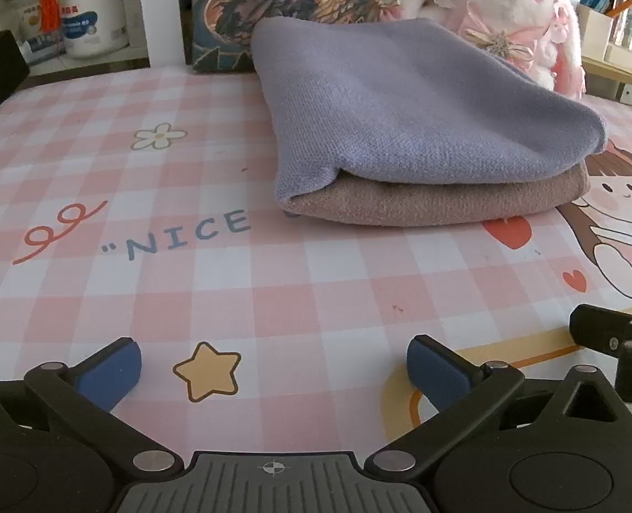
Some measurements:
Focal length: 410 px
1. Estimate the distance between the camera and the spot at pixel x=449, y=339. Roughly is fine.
165 mm
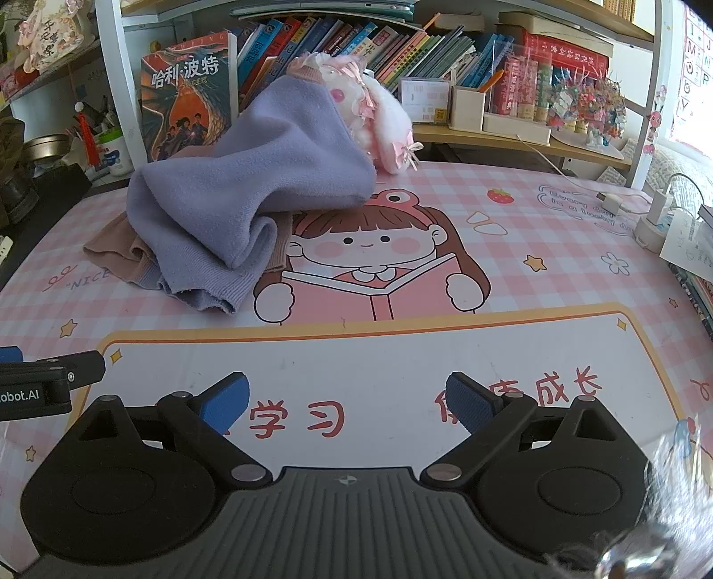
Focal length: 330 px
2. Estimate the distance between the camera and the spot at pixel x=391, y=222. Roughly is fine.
352 mm
